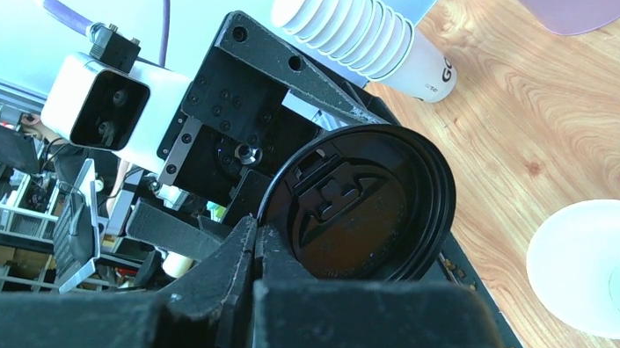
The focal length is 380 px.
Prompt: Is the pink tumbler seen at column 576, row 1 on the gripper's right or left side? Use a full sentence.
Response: From the hand's current position, the pink tumbler seen at column 576, row 1 is to the right.

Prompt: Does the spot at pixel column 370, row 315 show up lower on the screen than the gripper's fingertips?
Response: Yes.

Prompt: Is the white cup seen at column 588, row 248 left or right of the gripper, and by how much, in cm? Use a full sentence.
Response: The side offset from the fingertips to the white cup seen at column 588, row 248 works out to 25 centimeters right.

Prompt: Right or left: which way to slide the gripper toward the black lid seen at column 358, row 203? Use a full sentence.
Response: Horizontally, the black lid seen at column 358, row 203 is offset from the gripper to the right.

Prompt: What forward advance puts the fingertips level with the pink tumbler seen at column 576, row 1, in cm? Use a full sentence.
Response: In the gripper's forward direction, the gap from the tips to the pink tumbler seen at column 576, row 1 measures 29 centimeters.

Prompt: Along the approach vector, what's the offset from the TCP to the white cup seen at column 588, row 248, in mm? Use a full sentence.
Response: Counting only the direction the gripper points, the white cup seen at column 588, row 248 is ahead of the jaw tips by 64 millimeters.

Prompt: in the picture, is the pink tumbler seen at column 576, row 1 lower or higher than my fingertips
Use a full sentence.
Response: The pink tumbler seen at column 576, row 1 is higher in the picture.

